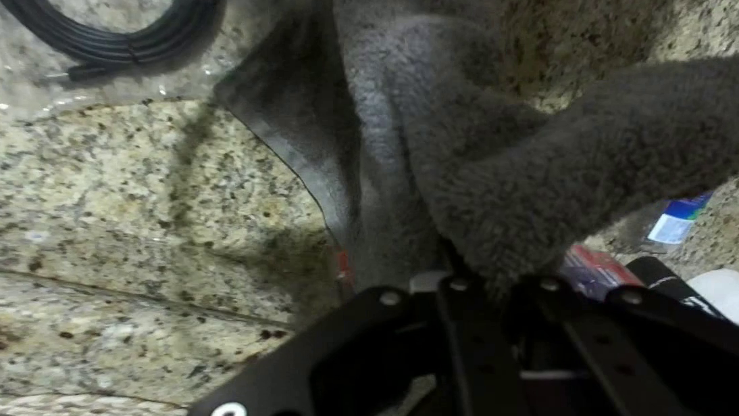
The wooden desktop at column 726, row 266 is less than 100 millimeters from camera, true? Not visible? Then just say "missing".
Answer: missing
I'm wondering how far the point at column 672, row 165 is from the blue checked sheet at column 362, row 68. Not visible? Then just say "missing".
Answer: missing
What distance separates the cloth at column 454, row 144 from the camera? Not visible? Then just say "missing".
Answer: 147 millimeters
